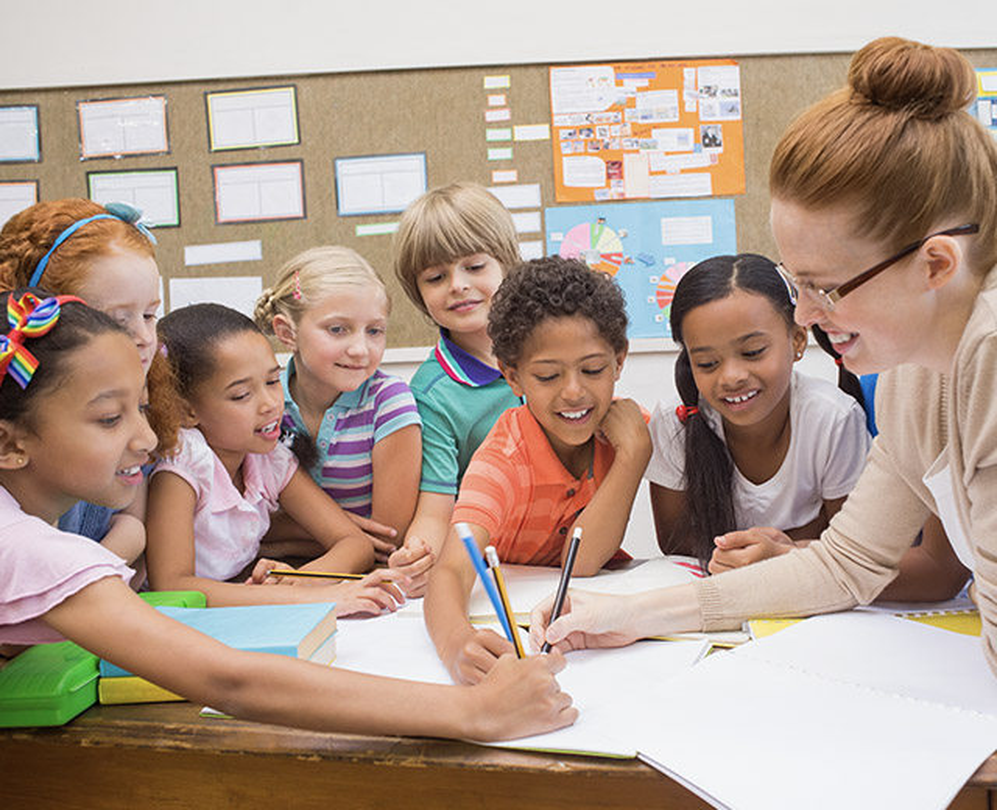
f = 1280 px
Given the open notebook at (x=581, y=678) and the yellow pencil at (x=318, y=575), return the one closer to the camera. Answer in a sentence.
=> Checking the open notebook at (x=581, y=678) against the yellow pencil at (x=318, y=575), the one with less depth is the open notebook.
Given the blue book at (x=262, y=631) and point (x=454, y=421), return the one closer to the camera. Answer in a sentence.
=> Checking the blue book at (x=262, y=631) against point (x=454, y=421), the one with less depth is the blue book at (x=262, y=631).
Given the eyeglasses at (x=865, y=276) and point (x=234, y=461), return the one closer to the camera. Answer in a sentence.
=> Checking the eyeglasses at (x=865, y=276) against point (x=234, y=461), the one with less depth is the eyeglasses at (x=865, y=276).
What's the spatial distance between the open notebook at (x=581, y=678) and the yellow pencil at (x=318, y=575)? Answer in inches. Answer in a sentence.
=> The 3D distance between the open notebook at (x=581, y=678) and the yellow pencil at (x=318, y=575) comes to 17.0 in.
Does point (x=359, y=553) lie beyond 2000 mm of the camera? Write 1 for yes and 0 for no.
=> 0
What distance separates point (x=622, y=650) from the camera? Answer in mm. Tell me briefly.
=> From the lens, point (x=622, y=650) is about 1100 mm away.
